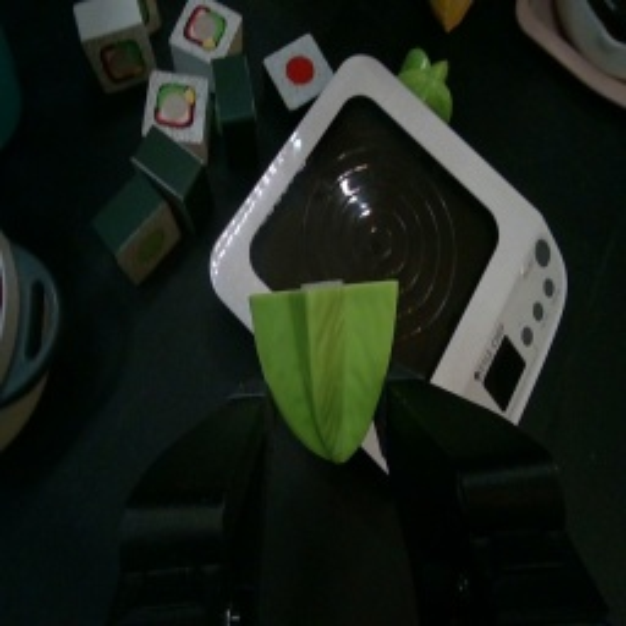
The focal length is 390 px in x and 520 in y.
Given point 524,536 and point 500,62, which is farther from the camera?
point 500,62

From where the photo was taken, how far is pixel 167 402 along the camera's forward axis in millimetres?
217

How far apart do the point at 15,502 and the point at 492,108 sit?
350 millimetres

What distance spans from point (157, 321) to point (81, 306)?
0.149 ft

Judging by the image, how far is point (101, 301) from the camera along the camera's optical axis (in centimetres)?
22.6

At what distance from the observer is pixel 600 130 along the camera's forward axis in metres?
0.28

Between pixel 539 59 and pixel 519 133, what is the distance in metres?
0.05

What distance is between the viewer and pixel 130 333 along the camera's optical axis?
22.4 centimetres

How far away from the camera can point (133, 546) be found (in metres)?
0.07

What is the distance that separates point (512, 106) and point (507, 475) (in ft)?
0.88

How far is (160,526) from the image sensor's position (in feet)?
0.23

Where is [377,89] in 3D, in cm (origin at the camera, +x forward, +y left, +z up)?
(22.7, -3.8, 10.1)

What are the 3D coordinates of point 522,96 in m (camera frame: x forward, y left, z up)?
(0.278, -0.152, 0.121)

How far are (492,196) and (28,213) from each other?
28.0 cm

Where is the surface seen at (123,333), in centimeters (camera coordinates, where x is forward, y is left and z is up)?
(22.4, 11.2, -0.8)

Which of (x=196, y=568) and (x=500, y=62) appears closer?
(x=196, y=568)

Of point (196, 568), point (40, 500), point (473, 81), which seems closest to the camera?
point (196, 568)

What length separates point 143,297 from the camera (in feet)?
0.75

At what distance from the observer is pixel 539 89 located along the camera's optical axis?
0.28 metres

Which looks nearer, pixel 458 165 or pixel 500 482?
pixel 500 482

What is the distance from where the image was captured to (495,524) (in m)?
0.07

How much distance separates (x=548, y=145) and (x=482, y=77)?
2.37 inches

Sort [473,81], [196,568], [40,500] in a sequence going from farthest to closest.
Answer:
[473,81]
[40,500]
[196,568]
